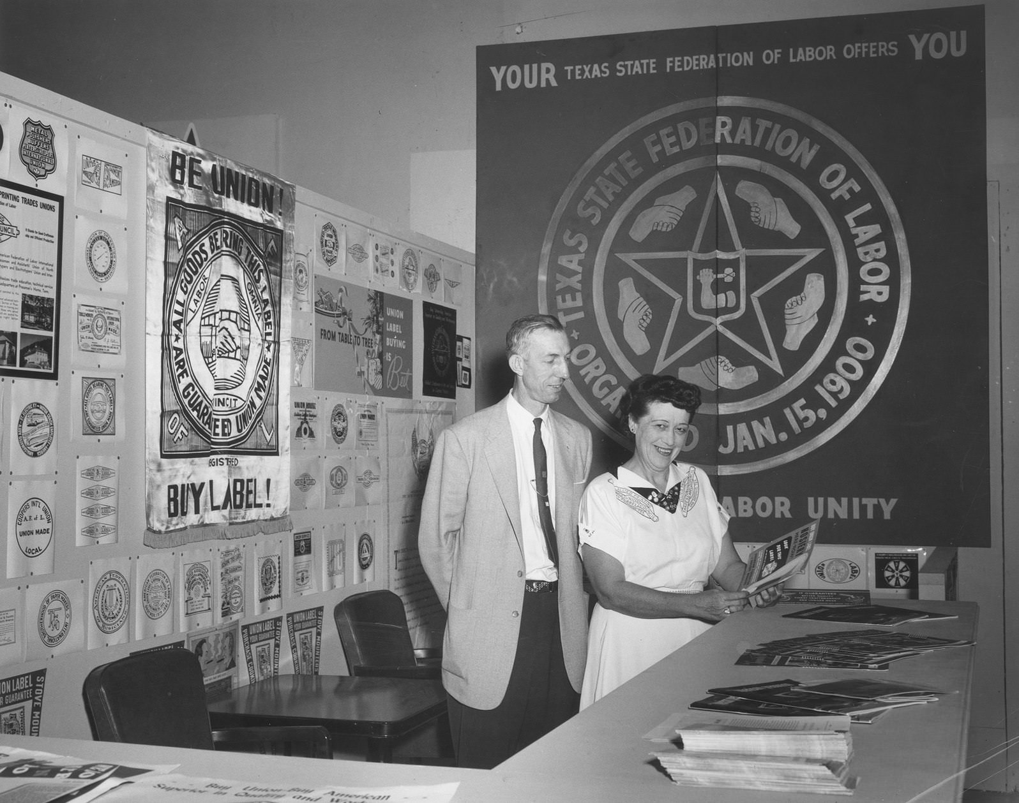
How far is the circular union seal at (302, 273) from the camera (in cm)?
372.9
